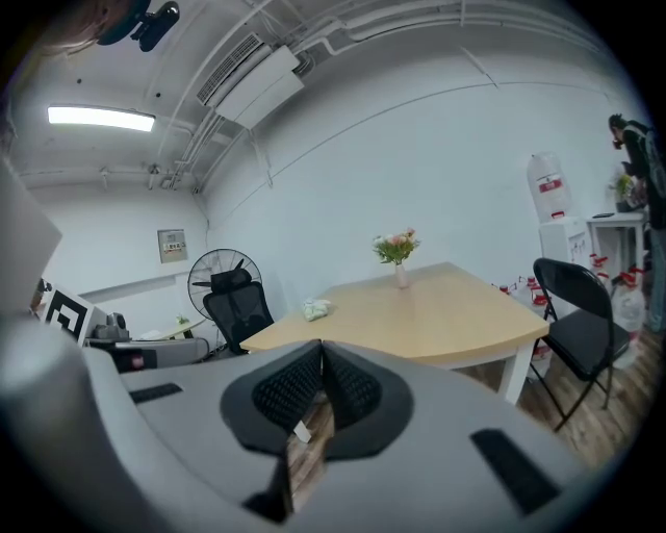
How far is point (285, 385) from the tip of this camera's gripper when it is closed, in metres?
0.038

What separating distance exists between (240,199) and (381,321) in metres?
2.251

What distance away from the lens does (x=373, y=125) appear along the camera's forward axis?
1070mm

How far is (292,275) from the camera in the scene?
5.483 ft

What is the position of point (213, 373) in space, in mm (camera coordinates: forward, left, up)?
(58, 55, -53)

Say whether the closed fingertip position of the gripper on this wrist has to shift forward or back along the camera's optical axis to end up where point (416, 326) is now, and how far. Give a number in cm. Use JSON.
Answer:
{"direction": "forward", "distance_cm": 28.9}

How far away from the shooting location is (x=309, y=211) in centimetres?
146.6

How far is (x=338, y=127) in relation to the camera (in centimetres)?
120.3

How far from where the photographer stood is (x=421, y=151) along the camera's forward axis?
0.949m

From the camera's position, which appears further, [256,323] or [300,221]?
[300,221]

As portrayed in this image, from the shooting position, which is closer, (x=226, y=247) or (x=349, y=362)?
(x=349, y=362)

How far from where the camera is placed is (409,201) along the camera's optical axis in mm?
1066

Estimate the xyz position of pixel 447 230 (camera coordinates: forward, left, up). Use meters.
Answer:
(0.972, -0.890, 0.256)

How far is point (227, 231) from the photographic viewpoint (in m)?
2.150

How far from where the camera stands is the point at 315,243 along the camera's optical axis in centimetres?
148.4

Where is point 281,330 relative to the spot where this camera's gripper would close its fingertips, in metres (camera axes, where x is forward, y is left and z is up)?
(0.564, 0.197, -0.242)

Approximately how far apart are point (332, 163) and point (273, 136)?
0.984 meters

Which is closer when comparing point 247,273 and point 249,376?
point 249,376

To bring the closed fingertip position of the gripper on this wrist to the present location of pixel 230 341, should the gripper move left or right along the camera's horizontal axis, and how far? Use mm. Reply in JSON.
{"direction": "left", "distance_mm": 695}

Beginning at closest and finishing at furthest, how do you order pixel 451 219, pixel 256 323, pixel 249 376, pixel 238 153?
1. pixel 249 376
2. pixel 451 219
3. pixel 256 323
4. pixel 238 153

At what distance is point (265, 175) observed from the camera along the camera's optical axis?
1.640 m

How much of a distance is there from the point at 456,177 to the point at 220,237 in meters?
3.037

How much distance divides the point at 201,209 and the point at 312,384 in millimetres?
3378

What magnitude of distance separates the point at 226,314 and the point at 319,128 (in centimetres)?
189.6

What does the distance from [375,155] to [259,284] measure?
1.498m

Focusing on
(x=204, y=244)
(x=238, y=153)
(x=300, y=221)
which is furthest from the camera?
(x=204, y=244)

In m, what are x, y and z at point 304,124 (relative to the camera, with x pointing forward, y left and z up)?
(1.349, 0.237, 1.518)
